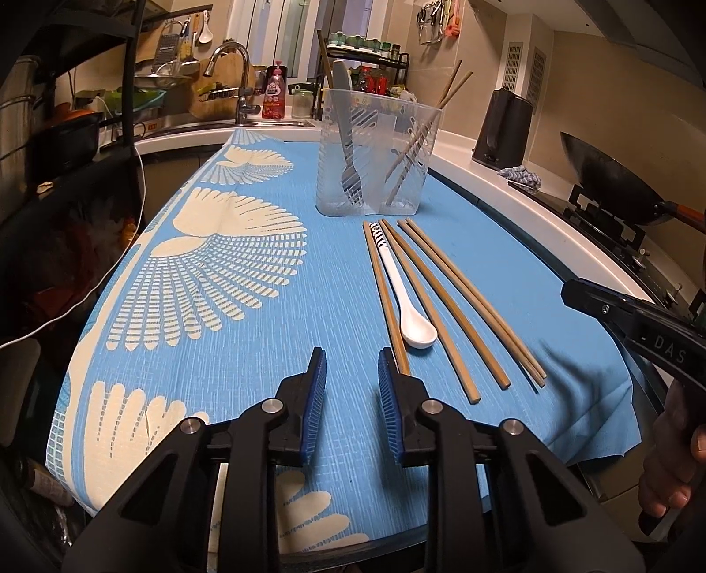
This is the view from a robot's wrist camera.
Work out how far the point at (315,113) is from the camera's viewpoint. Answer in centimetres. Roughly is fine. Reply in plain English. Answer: Along the camera's viewing axis, the point at (315,113) is 103 cm out.
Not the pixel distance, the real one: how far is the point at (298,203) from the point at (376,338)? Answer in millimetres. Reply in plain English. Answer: The distance of the point at (298,203) from the point at (376,338) is about 233 mm.
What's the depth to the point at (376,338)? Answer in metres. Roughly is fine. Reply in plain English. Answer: Looking through the camera, the point at (376,338) is about 0.18 m away.
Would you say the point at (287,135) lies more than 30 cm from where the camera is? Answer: yes
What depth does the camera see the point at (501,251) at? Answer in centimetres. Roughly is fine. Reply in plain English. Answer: The distance between the lens and the point at (501,251) is 33 cm.
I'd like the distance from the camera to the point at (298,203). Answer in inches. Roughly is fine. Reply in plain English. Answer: From the lens, the point at (298,203) is about 13 in away.
